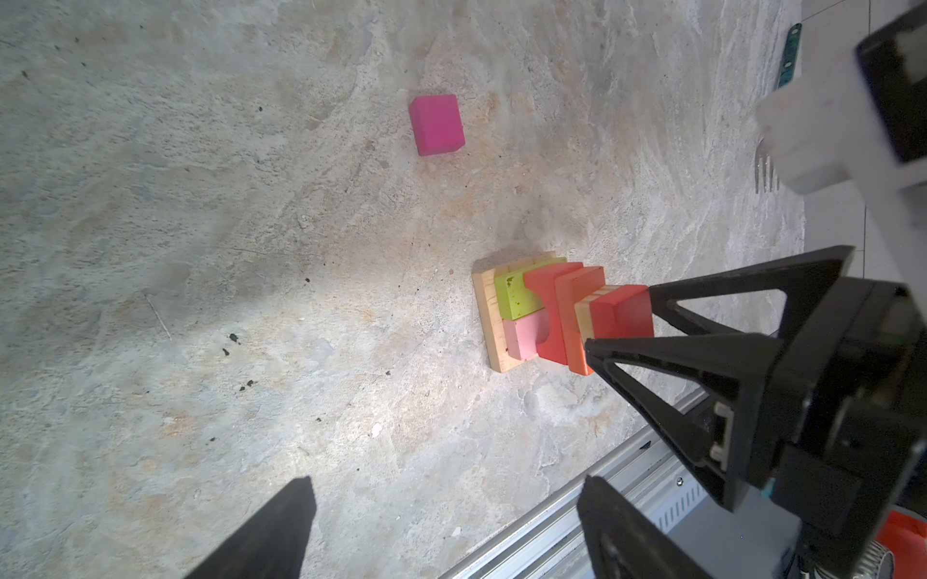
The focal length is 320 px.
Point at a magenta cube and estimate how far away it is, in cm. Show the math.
Position in the image: (432, 111)
Endpoints: (413, 128), (461, 119)
Size in pixels = sqrt((461 - 413)^2 + (128 - 119)^2) = 49 px
True size ≈ 3.3 cm
Depth = focal length * true size / size in pixels = 320 * 3.3 / 49 = 21.6 cm
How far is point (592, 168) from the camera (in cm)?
29.7
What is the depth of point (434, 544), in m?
0.252
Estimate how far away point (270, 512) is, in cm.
7.6
